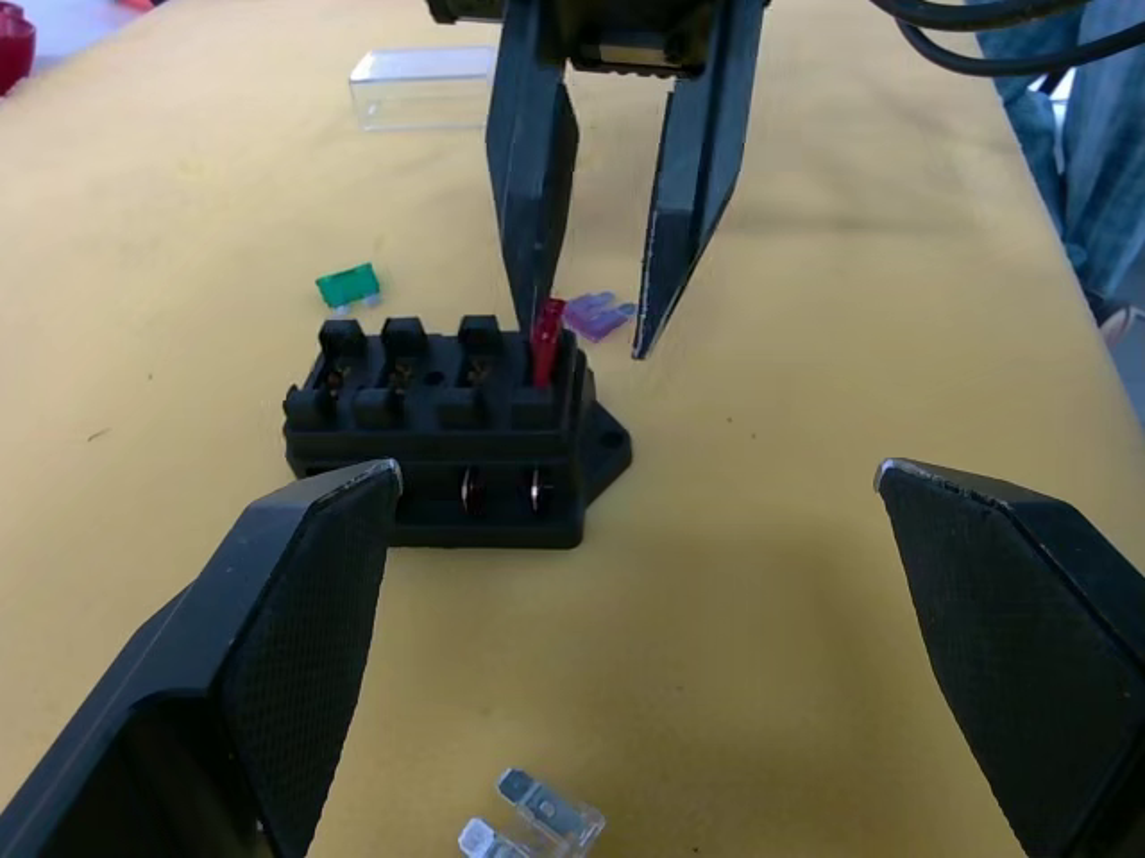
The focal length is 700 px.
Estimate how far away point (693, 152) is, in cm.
13.2
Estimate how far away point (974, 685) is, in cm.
7.9
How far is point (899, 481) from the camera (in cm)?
9.6
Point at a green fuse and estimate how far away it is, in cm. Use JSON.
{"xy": [355, 285], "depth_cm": 22.2}
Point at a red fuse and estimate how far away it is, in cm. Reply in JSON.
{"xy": [546, 331], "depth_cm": 14.8}
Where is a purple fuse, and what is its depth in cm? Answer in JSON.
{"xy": [591, 313], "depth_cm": 20.2}
